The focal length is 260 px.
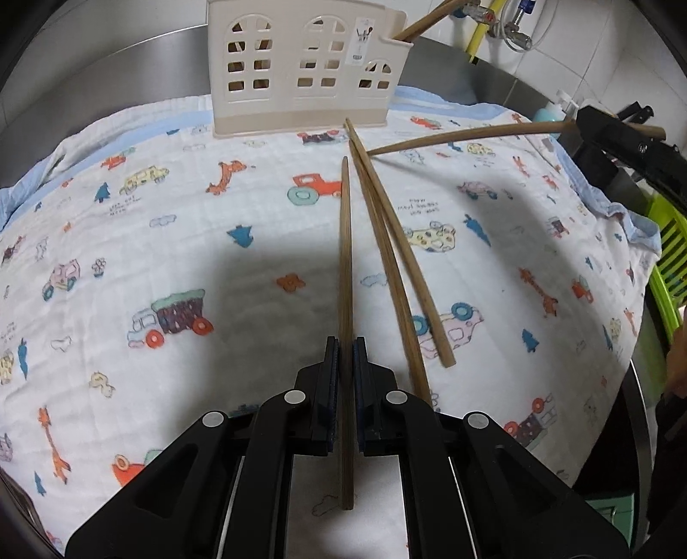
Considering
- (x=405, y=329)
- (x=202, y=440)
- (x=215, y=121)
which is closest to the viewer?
(x=202, y=440)

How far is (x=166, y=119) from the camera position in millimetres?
208

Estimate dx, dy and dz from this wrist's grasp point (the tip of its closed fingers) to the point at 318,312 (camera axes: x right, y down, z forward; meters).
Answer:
(-0.014, -0.017, 0.007)

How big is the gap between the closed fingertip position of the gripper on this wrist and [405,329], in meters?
0.035

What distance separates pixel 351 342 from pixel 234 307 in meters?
0.063

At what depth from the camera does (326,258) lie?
6.16 inches

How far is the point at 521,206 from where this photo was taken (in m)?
0.241

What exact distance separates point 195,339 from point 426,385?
0.397 feet

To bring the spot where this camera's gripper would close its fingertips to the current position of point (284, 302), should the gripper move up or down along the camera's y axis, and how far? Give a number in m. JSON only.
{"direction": "up", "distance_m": 0.022}

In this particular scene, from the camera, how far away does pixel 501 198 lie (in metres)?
0.239

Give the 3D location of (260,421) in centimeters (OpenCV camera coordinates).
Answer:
(-2.5, 4.2, 6.7)

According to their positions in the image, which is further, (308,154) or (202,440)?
(308,154)

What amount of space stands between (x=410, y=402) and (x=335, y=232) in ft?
0.388

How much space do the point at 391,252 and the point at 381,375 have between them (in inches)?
3.53

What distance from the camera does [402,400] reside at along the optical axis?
0.254ft

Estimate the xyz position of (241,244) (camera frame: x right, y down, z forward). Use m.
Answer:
(-0.063, -0.021, 0.151)

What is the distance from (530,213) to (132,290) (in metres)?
0.365

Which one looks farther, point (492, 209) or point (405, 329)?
point (492, 209)

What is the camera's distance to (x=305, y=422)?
72mm

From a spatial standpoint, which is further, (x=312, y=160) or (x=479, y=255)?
(x=312, y=160)

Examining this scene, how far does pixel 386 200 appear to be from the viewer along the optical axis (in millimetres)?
186

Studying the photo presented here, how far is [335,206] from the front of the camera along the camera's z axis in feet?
0.593

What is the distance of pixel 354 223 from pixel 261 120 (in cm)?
14.4

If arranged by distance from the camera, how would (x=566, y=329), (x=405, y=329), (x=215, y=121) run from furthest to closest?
(x=215, y=121), (x=566, y=329), (x=405, y=329)

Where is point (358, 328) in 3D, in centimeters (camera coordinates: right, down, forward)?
(0.6, 2.6, 13.7)

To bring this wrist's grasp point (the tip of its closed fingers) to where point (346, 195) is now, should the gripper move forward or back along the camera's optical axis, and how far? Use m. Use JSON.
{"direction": "forward", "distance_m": 0.056}

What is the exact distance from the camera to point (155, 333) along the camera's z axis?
0.112 metres
